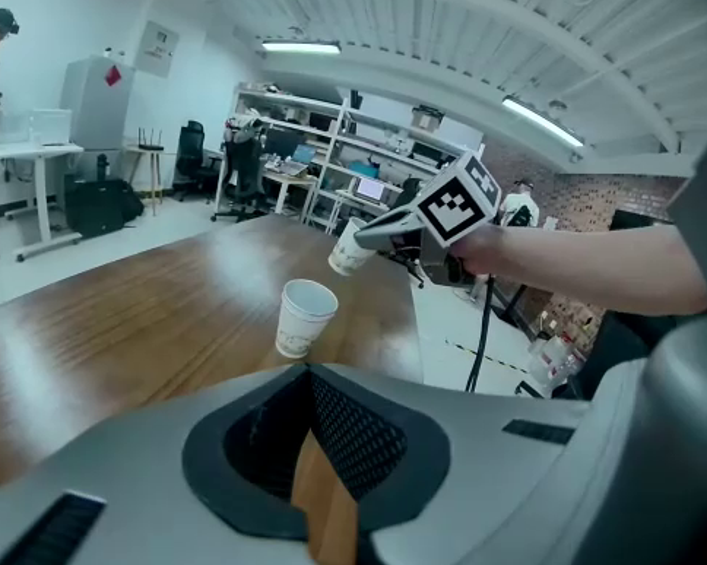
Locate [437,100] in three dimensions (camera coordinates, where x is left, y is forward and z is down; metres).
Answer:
(-1.401, 2.636, -2.663)

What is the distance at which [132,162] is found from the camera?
141.6 centimetres

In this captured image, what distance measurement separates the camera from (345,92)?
3191 millimetres

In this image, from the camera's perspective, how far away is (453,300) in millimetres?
2937

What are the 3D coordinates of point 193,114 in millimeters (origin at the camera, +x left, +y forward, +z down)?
(2156, 1996, -2323)

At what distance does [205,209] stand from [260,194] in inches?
38.14

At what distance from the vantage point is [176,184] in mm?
2305

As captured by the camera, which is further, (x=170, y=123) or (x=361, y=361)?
(x=170, y=123)

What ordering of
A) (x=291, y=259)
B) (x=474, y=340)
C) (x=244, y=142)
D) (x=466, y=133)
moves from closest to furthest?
(x=291, y=259)
(x=244, y=142)
(x=474, y=340)
(x=466, y=133)

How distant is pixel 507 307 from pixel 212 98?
210.39 inches

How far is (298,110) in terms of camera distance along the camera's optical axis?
2.891 metres

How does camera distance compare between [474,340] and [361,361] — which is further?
[474,340]

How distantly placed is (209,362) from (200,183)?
381.1 cm

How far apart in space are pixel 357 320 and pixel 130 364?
0.376 meters

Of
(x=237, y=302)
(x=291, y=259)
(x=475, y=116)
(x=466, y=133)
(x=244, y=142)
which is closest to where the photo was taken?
(x=237, y=302)

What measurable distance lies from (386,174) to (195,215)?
3.000 meters

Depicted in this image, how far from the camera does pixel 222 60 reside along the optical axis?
73.76 inches

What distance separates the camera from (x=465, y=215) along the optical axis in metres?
0.218

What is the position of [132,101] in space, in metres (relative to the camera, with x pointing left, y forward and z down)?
(2.260, 1.089, -1.869)

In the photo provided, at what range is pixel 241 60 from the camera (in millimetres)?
2202

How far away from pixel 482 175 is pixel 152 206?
2794mm

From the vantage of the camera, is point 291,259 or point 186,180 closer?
point 291,259

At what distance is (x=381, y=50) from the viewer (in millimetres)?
2227
